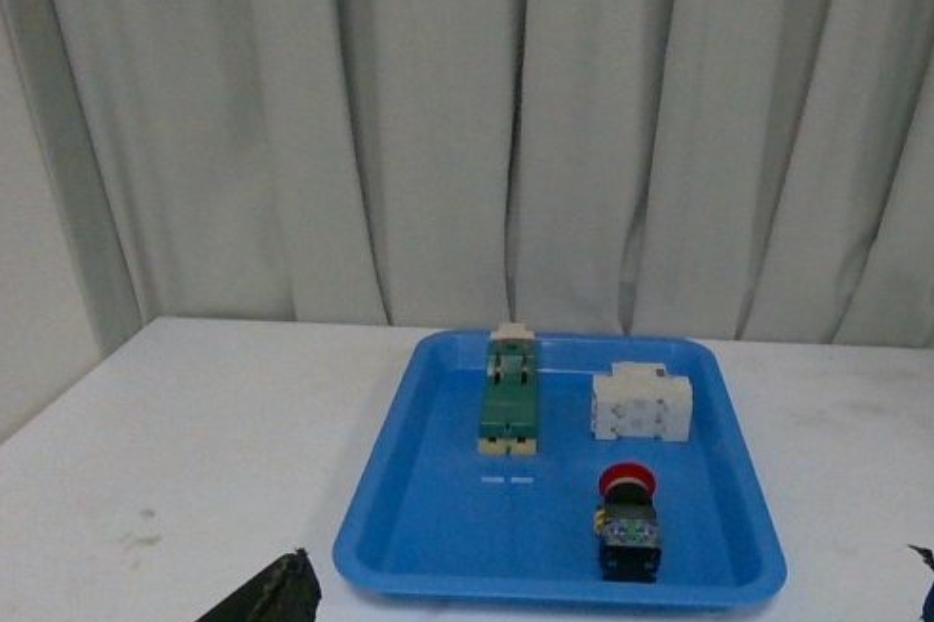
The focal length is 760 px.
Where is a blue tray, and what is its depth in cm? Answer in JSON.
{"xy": [451, 522], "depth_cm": 50.9}
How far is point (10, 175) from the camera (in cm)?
57.7
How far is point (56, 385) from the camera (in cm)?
64.2
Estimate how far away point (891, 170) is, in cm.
64.8
